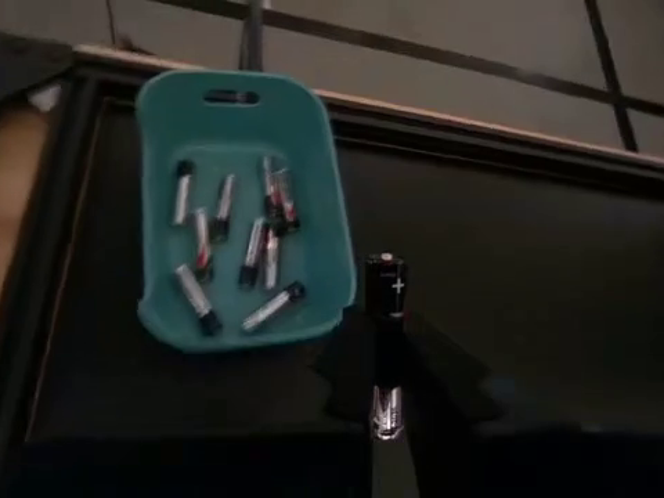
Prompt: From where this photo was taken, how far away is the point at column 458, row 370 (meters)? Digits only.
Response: 0.073

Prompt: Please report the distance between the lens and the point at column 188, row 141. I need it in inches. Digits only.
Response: 11.7

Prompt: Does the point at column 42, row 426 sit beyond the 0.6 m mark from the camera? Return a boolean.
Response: False

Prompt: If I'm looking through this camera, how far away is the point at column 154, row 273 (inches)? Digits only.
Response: 9.4

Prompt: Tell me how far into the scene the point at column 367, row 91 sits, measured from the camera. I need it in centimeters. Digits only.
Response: 148.3

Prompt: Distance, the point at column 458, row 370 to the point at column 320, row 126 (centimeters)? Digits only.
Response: 22.4

